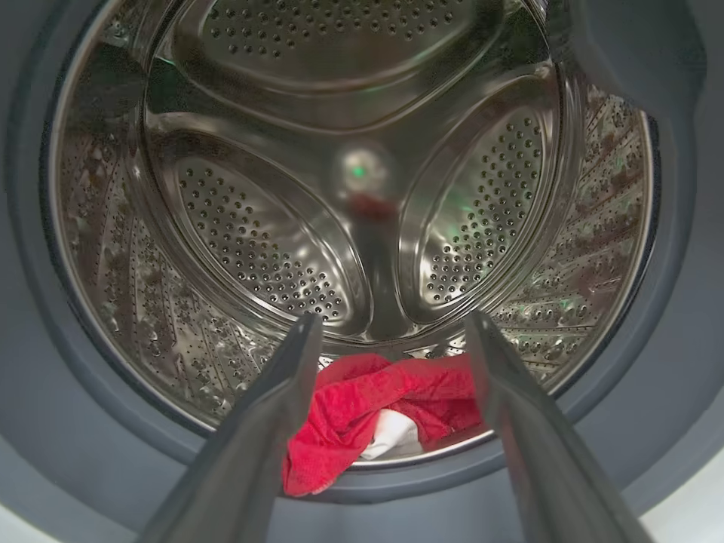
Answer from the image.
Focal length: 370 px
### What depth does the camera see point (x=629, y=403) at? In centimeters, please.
The distance between the lens and point (x=629, y=403) is 16 cm.

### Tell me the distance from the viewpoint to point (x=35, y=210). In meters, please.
The range from the camera to point (x=35, y=210) is 0.18 m.

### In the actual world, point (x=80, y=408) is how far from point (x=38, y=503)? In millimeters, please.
The segment joining point (x=80, y=408) and point (x=38, y=503) has a length of 48 mm.

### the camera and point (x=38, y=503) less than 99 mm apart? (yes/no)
no

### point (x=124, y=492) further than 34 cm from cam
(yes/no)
no

